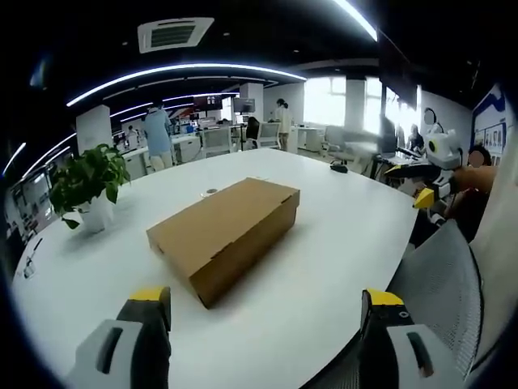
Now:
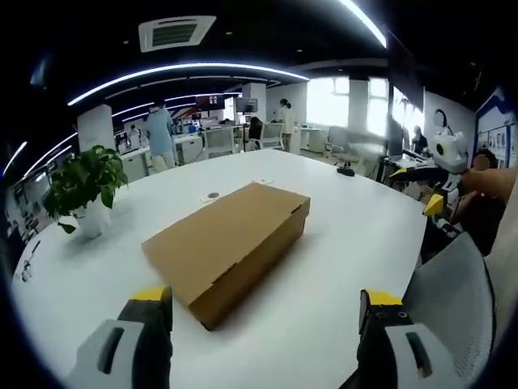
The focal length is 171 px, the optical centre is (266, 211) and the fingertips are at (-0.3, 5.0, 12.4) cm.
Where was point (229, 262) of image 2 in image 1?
[226, 242]
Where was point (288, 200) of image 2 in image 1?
[279, 192]
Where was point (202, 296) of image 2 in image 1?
[202, 269]
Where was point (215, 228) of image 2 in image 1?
[213, 216]
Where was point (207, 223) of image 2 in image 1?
[206, 212]
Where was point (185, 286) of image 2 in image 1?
[186, 260]
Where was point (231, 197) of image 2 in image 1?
[227, 191]
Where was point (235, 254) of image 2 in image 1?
[231, 235]
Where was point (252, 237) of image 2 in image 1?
[246, 224]
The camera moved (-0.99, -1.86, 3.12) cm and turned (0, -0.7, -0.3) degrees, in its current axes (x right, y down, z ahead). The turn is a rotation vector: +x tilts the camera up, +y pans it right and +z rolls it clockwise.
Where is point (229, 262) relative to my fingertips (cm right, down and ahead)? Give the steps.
Same point in image 1: (226, 242)
Lens distortion: too large to triangulate
Depth by eye ≈ 20.0 cm
Right of the camera ≈ -4.6 cm
Down from the camera ≈ 6.3 cm
Offset = (right, down, depth) − fingertips = (-4.6, 6.3, 20.0) − (-0.3, 5.0, 12.4) = (-4.3, 1.3, 7.6) cm
Would closing now pinch that exact spot? no
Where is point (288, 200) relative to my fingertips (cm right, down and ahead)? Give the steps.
Same point in image 1: (279, 192)
Lens distortion: small
Corrected for the turn = (279, 192) rotated by (0, 0.7, 0.3) degrees = (281, 192)
Disparity in y = 192 − 200 = -8 px, too small to triangulate
Depth by eye ≈ 33.7 cm
Right of the camera = (x − centre x) × depth ÷ focal length = (288 − 266) × 33.7 ÷ 171 = 4.3 cm
Down from the camera = (y − centre y) × depth ÷ focal length = (200 − 211) × 33.7 ÷ 171 = -2.2 cm
Offset = (right, down, depth) − fingertips = (4.3, -2.2, 33.7) − (-0.3, 5.0, 12.4) = (4.6, -7.2, 21.3) cm
Would closing now pinch that exact spot? no
